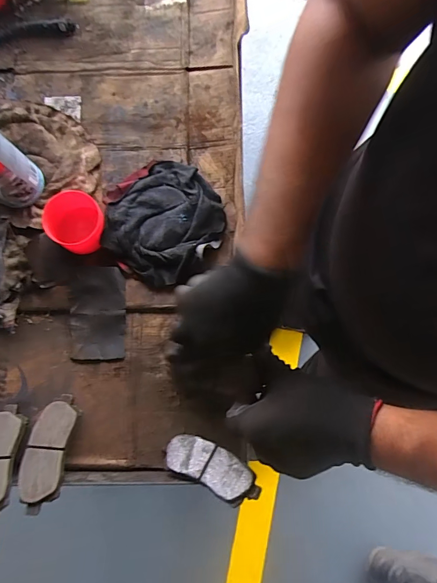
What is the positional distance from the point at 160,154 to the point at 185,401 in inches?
12.90

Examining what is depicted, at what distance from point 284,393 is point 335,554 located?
1.281 meters

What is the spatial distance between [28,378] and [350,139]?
1.510ft

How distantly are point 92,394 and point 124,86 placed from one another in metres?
0.425

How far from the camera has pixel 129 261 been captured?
47.8 centimetres

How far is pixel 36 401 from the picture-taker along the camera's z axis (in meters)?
0.478

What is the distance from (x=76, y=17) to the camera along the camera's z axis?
1.822ft

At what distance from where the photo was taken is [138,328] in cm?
48.2

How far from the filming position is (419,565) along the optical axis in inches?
44.28

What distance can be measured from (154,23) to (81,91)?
0.483 feet

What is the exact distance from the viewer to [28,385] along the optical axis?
1.579 ft

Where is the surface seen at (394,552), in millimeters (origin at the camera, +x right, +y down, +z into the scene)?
(546, 809, 1162)

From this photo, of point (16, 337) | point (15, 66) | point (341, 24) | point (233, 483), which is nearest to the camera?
point (341, 24)

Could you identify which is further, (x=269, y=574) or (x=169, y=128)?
(x=269, y=574)

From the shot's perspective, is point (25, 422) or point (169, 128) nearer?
point (25, 422)

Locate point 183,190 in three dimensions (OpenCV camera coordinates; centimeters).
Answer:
(-4.6, -13.2, 48.8)

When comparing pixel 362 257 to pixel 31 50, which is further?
pixel 31 50

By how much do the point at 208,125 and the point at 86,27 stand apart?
0.247 meters

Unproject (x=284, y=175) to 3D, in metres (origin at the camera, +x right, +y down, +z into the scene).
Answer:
(0.053, -0.094, 0.304)

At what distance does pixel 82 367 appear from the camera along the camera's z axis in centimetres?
47.7

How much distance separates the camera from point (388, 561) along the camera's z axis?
1.117 m

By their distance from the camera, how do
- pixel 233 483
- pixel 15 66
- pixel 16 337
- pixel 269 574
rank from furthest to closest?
pixel 269 574, pixel 15 66, pixel 16 337, pixel 233 483

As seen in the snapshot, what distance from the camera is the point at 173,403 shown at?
18.24 inches
